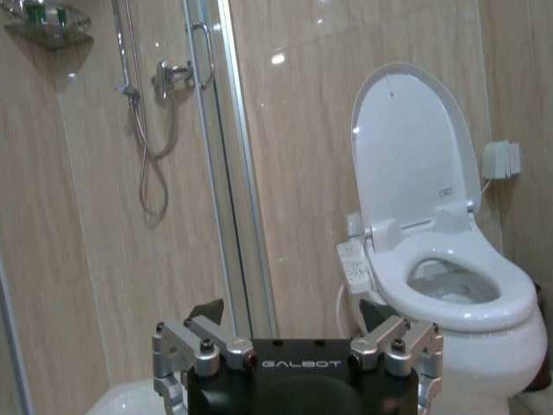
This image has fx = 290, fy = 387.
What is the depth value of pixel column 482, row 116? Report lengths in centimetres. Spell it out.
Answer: One hundred twenty-eight centimetres.
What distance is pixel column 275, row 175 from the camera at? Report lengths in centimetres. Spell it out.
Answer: One hundred thirty-five centimetres.
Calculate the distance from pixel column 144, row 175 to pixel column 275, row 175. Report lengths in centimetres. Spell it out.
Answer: Sixty-three centimetres.
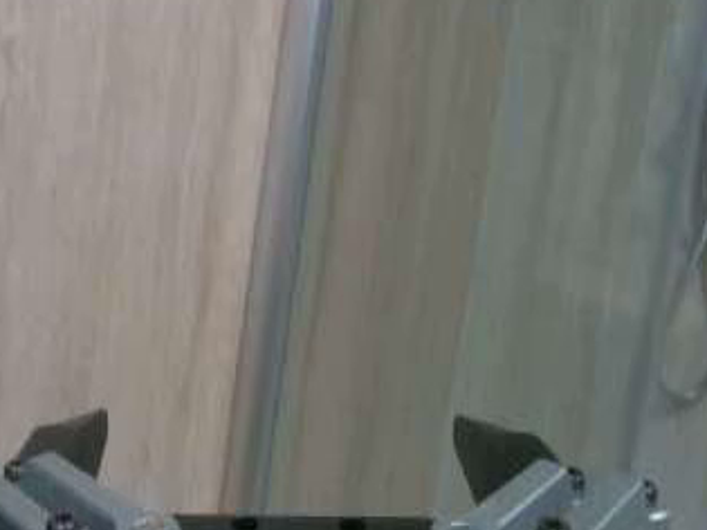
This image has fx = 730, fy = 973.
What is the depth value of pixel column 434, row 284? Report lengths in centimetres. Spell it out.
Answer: Sixty-nine centimetres.
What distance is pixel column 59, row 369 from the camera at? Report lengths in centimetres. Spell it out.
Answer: Fifty-nine centimetres.
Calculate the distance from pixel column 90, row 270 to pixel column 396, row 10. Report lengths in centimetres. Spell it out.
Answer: Thirty-nine centimetres.
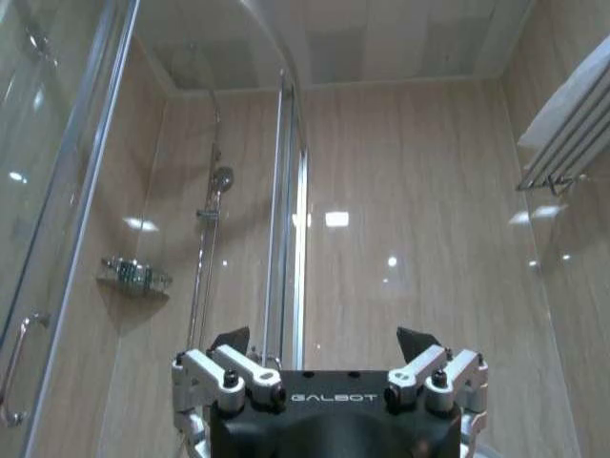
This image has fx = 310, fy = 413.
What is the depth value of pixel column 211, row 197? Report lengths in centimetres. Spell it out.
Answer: One hundred sixty-five centimetres.
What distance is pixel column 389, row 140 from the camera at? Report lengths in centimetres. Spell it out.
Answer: One hundred sixty-nine centimetres.
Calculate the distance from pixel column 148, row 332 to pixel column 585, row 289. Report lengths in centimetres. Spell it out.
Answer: One hundred eighty-six centimetres.
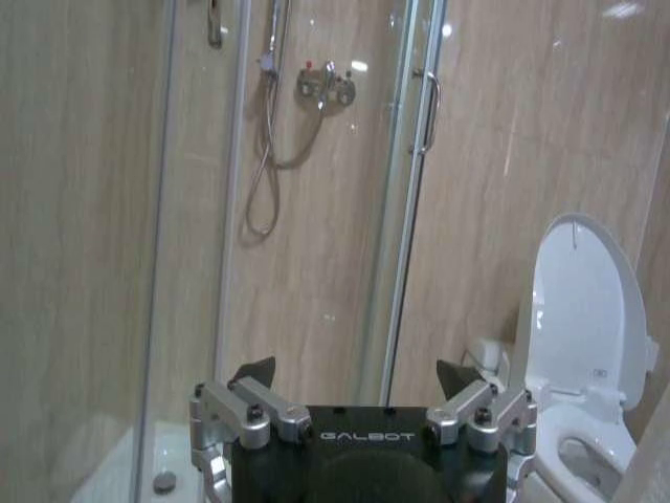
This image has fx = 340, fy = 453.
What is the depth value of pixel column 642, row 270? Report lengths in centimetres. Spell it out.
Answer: One hundred forty-three centimetres.
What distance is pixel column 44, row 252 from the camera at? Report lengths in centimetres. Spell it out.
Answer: Seventy-five centimetres.
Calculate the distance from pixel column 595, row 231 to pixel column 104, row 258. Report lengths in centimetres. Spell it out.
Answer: One hundred fifty-six centimetres.
